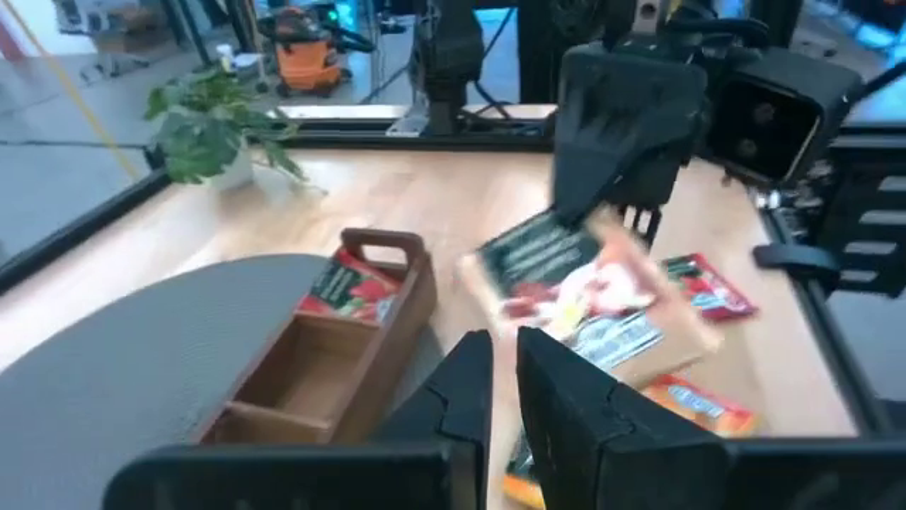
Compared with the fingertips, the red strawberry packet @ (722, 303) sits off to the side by nineteen centimetres to the right.
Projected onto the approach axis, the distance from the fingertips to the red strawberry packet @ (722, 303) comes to twenty-two centimetres.
